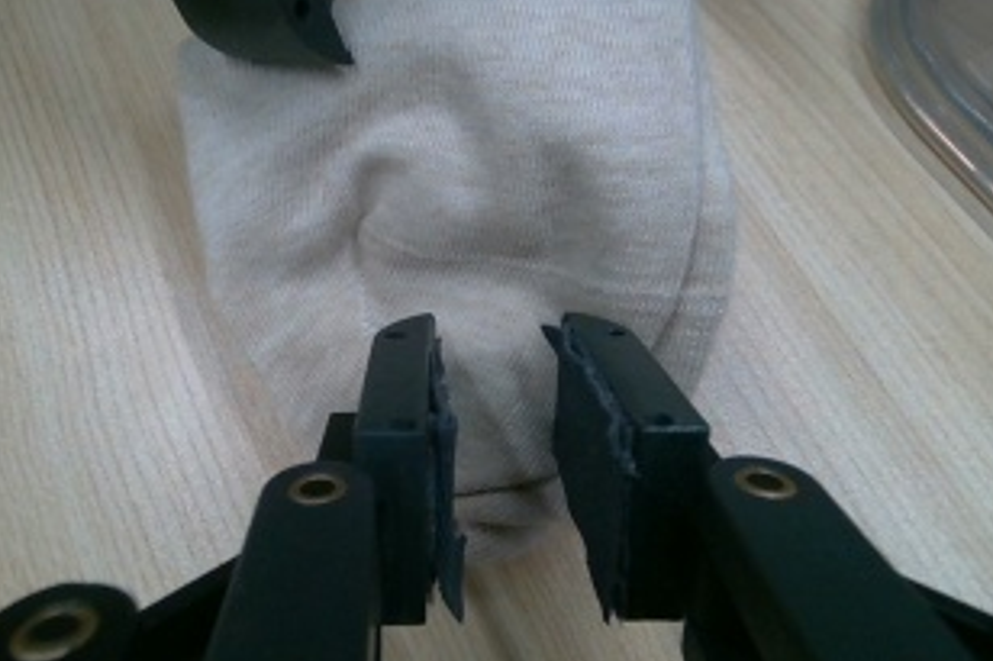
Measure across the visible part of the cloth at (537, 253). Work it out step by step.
Real size ≈ 7.7 cm
Endpoints: (221, 315), (734, 216)
Size in pixels = √((734 - 221)² + (315 - 216)²) = 522 px
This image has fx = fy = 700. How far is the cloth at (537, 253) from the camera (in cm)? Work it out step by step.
Depth = focal length × real size / size in pixels = 700 × 7.7 / 522 = 10.3 cm
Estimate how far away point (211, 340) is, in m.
0.128
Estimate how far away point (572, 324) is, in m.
0.088
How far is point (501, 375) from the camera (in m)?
0.093
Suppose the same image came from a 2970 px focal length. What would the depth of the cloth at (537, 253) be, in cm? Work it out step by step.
Depth = focal length × real size / size in pixels = 2970 × 7.7 / 522 = 43.8 cm
